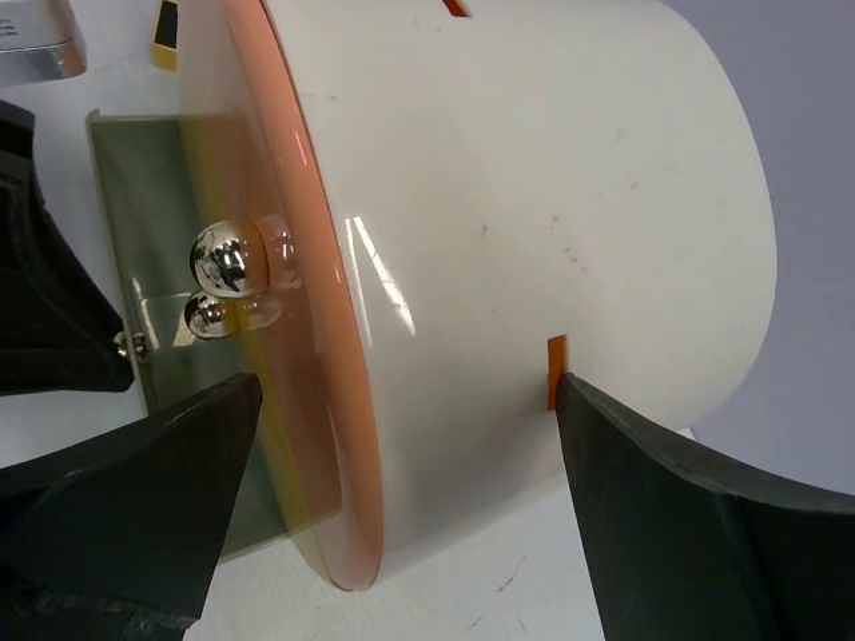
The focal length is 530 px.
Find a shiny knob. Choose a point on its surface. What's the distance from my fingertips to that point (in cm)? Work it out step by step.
Where the fingertips would meet: pixel (405, 386), depth ~ 14.9 cm
Shiny knob: pixel (227, 254), depth ~ 14.0 cm
Forward = object depth - fingertip depth = 14.0 - 14.9 = -0.9 cm
Right of the fingertips ~ -4.8 cm
Down from the fingertips ~ -3.7 cm
Total distance = sqrt(forward**2 + right**2 + down**2) = sqrt((-0.9)**2 + (-4.8)**2 + (-3.7)**2) = 6.1 cm
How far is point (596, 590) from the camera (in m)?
0.112
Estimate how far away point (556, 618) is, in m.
0.395
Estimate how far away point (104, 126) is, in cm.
25.8
